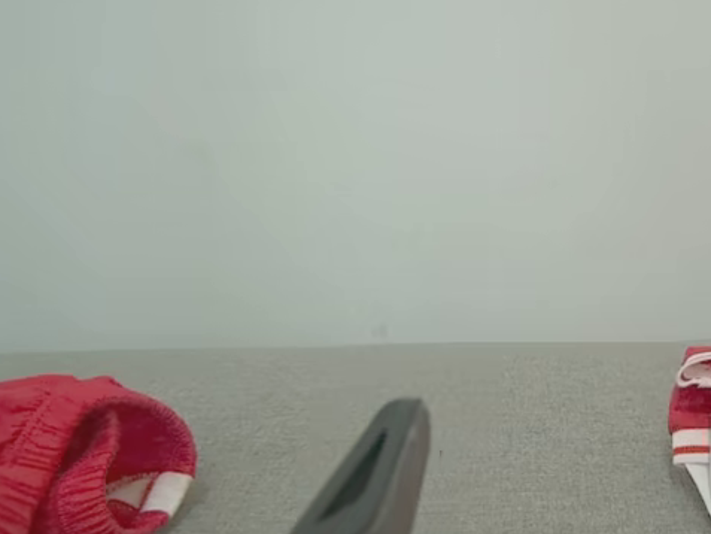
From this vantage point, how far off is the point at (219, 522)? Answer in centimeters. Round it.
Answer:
It's roughly 31 centimeters from the lens.
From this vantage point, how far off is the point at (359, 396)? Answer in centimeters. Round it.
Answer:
It's roughly 40 centimeters from the lens.
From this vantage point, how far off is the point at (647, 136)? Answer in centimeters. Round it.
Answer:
It's roughly 63 centimeters from the lens.
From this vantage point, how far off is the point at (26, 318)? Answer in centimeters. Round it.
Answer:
It's roughly 84 centimeters from the lens.
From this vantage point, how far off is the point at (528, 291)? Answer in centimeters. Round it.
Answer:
It's roughly 71 centimeters from the lens.
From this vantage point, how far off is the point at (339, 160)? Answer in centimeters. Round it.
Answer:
It's roughly 71 centimeters from the lens.
